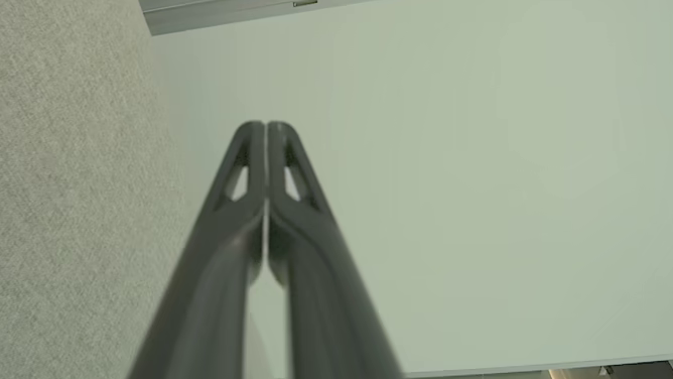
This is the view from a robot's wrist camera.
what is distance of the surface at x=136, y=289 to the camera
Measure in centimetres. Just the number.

30.8

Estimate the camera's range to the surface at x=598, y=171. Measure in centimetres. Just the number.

90.6

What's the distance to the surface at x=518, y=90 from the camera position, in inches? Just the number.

31.4

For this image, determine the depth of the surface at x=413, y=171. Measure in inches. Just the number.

34.7

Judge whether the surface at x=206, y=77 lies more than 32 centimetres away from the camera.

yes

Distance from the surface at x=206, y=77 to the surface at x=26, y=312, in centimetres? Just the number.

58.6

